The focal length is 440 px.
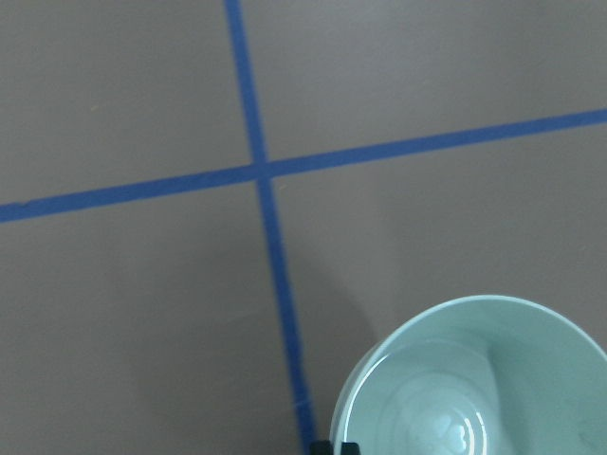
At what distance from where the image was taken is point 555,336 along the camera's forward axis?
0.641 ft

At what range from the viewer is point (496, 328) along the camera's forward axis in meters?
0.208

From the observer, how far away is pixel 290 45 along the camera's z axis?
28.9 centimetres

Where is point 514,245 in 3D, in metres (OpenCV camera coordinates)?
(0.141, 0.011, 0.293)

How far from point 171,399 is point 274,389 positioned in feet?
0.192

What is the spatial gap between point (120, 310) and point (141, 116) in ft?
0.383

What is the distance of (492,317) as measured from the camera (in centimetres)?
20.0

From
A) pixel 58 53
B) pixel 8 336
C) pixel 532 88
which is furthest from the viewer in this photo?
pixel 532 88

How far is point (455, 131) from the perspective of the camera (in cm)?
29.9

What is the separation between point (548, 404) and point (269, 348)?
0.481 ft

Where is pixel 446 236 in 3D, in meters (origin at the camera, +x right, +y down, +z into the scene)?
(0.093, 0.005, 0.287)

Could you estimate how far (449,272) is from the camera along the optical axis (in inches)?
11.18

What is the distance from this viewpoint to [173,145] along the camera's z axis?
0.268 m

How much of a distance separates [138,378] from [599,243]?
0.311 metres

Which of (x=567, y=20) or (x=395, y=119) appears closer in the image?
(x=395, y=119)

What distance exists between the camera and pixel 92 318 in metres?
0.248

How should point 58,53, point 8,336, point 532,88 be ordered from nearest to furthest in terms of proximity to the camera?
1. point 8,336
2. point 58,53
3. point 532,88

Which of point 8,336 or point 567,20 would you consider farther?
point 567,20

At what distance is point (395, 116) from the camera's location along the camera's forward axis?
0.965 feet

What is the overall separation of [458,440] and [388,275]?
0.323 ft

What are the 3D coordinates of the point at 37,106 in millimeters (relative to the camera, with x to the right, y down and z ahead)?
(-157, -73, 259)

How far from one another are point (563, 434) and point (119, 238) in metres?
0.251
